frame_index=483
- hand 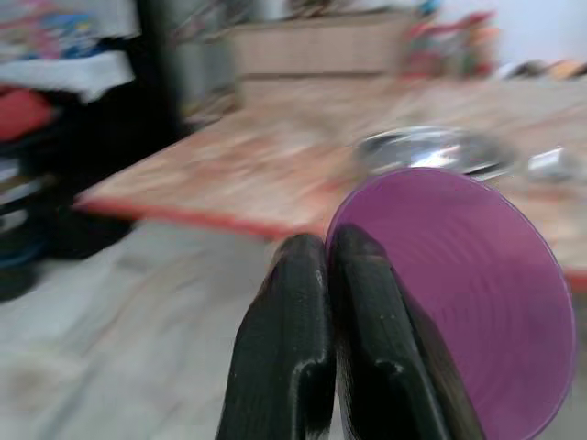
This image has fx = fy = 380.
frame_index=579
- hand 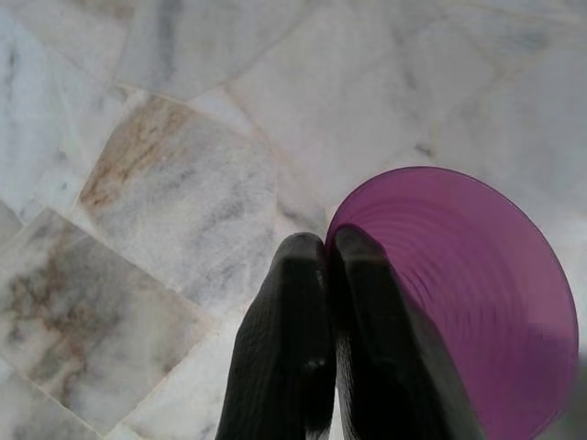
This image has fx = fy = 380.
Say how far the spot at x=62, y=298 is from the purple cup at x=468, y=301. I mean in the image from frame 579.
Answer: 0.839 m.
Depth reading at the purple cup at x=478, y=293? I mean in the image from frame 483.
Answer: 0.124 m.
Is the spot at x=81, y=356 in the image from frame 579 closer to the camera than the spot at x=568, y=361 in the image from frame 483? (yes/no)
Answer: No.
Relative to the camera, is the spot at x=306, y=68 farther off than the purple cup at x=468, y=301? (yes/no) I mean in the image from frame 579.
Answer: Yes.
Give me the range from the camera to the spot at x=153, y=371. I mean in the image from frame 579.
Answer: 0.708 m.
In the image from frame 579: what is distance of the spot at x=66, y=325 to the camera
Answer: 0.744 m.
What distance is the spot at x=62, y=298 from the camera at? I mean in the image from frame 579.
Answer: 0.750 m.
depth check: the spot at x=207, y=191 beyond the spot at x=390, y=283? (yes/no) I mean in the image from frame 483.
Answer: Yes.
